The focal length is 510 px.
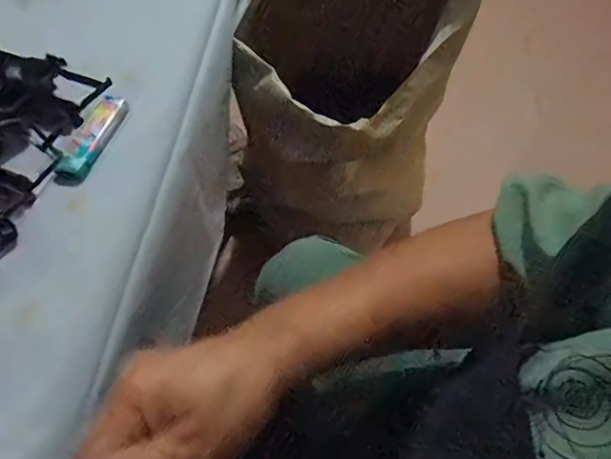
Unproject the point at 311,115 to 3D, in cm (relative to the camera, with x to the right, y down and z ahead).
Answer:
(0.6, -11.0, 49.1)

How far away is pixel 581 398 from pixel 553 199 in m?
0.128

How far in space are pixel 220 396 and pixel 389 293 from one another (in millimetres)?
116

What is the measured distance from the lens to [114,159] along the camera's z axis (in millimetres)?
393

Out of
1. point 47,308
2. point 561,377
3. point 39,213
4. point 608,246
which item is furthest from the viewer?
point 39,213

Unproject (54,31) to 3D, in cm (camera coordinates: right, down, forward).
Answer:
(-25.0, -19.7, 50.5)

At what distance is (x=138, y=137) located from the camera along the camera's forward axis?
421mm

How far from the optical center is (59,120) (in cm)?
40.0

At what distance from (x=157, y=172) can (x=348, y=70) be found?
1.309ft

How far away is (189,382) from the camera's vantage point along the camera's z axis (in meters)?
0.241

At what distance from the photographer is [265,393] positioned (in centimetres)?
25.2

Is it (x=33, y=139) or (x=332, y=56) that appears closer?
(x=33, y=139)

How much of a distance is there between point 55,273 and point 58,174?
78mm

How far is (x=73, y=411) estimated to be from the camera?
11.68 inches

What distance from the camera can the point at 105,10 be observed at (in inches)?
20.72

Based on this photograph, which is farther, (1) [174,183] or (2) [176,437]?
(1) [174,183]

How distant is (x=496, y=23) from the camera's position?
430 mm

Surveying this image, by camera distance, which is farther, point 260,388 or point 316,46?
point 316,46

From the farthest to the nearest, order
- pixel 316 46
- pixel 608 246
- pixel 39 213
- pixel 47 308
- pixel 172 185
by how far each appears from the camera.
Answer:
pixel 316 46 → pixel 172 185 → pixel 39 213 → pixel 47 308 → pixel 608 246

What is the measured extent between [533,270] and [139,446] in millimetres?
221

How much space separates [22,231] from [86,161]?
0.067 metres

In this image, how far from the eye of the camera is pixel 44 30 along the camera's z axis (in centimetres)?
50.3

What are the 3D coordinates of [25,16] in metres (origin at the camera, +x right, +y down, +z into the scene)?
(-0.277, -0.210, 0.501)
